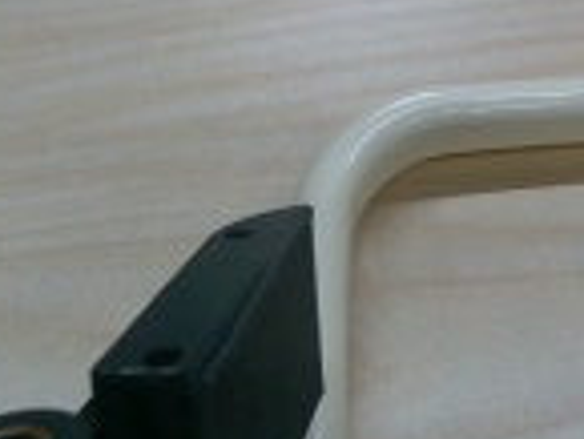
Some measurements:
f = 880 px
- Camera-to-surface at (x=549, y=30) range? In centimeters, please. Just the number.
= 17.3
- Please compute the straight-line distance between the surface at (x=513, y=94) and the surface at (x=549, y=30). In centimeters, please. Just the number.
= 2.7
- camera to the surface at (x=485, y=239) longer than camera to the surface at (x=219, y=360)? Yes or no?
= Yes
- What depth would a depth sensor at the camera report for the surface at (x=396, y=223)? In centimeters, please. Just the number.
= 15.0
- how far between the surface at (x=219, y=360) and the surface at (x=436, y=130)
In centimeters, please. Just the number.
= 8.9
